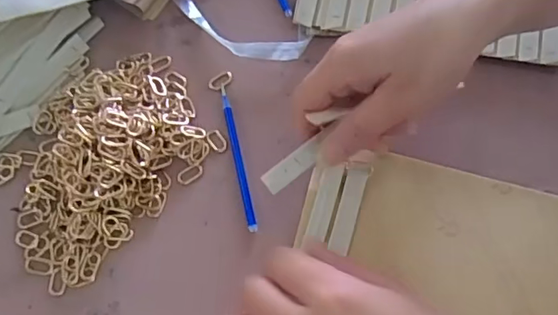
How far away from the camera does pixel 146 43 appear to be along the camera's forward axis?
1.279ft

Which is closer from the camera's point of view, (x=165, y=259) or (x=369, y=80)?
(x=369, y=80)

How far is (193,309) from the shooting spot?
1.033 ft

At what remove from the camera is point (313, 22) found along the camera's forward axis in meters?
0.38

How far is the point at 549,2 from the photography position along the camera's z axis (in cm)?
27.7

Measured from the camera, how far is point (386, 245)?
322 millimetres

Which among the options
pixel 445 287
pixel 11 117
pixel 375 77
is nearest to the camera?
pixel 375 77

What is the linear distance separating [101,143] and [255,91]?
0.11 metres

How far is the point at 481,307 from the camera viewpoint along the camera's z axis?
0.30m

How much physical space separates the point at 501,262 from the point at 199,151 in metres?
0.21

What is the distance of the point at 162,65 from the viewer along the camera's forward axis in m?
0.38

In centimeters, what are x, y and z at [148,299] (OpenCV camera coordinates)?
(-7.9, 8.7, 31.7)

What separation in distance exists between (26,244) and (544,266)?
0.33 metres

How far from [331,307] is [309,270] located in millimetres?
24

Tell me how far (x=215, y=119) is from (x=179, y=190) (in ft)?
0.18

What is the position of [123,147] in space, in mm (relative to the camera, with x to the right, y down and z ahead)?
(-98, -6, 335)

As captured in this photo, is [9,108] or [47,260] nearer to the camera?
[47,260]

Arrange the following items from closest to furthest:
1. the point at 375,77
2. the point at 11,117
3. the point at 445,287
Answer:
the point at 375,77 < the point at 445,287 < the point at 11,117

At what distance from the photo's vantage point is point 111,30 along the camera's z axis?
1.292 feet

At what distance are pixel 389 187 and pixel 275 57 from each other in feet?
0.41

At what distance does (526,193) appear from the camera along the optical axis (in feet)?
1.08

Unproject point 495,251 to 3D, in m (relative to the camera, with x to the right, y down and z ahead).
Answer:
(0.140, 0.061, 0.318)

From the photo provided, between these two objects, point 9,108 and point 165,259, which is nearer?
point 165,259
